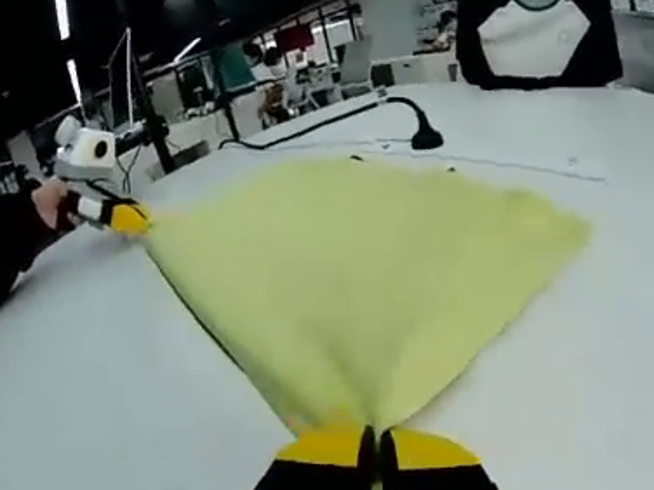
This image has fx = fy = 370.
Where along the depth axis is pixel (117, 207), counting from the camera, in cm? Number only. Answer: 37
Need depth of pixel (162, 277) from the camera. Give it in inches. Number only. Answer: 11
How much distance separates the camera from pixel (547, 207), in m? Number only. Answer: 0.21
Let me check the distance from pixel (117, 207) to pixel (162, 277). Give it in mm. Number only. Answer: 145
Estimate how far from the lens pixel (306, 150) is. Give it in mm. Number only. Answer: 532
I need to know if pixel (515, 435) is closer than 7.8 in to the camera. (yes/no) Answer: yes
